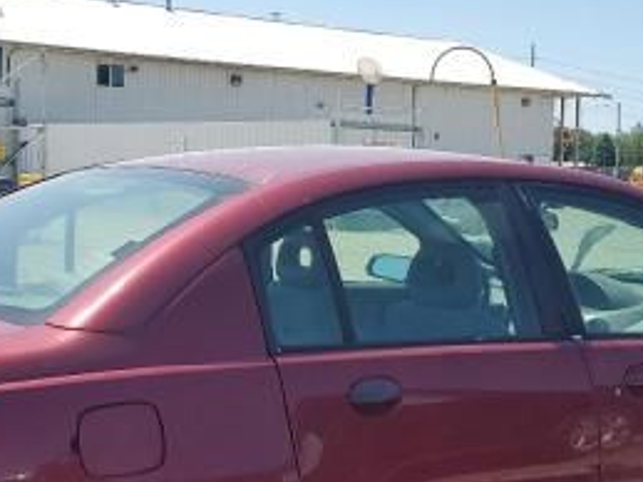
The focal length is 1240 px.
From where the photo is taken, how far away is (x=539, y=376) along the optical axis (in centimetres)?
342

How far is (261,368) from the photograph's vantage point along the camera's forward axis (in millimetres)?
2918

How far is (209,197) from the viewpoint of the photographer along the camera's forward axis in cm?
326

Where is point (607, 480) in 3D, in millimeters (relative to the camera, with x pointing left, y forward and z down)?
(-817, 3550, 687)

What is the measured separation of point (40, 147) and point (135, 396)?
23.4 metres

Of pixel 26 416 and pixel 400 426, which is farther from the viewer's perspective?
pixel 400 426

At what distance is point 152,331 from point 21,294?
1.45 feet

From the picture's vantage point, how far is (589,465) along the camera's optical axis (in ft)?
11.5

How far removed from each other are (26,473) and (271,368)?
66 cm

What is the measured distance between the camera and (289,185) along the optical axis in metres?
3.28

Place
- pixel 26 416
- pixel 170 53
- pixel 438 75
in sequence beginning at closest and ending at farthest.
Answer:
1. pixel 26 416
2. pixel 170 53
3. pixel 438 75

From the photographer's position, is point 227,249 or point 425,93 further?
point 425,93

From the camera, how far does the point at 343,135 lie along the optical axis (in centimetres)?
2278

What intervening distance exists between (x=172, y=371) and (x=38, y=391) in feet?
1.04

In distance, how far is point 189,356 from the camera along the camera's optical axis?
2830 mm

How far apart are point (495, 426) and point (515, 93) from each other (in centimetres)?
4270

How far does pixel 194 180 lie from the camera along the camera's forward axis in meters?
3.45

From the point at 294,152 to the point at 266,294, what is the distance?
2.45 feet

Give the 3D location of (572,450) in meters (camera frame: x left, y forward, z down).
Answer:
(-0.70, 3.46, 0.59)

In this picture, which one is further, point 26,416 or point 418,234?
point 418,234

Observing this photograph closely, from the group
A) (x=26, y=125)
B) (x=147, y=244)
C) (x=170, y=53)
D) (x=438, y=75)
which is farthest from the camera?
(x=438, y=75)

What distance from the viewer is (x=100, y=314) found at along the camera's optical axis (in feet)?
9.19

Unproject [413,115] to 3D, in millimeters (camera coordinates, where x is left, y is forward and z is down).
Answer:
(-2604, 35470, -3554)
